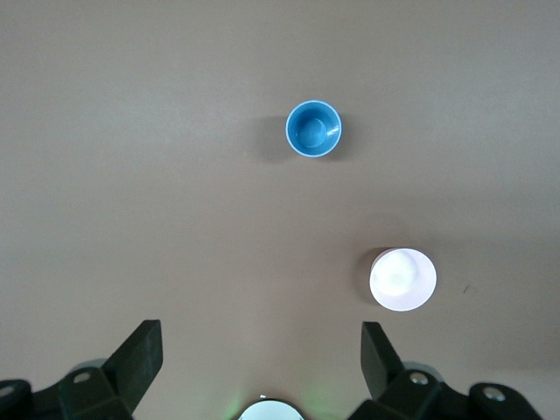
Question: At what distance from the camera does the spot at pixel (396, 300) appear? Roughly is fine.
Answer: 64 centimeters.

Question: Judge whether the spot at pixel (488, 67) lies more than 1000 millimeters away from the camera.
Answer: No.

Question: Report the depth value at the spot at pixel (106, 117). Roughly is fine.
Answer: Depth: 61 centimeters.

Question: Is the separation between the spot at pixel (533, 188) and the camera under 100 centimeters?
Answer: Yes.

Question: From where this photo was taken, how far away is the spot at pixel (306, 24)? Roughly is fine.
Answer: I'd say 57 centimeters.

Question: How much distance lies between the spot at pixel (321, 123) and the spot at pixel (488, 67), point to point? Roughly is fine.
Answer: About 30 centimeters apart.

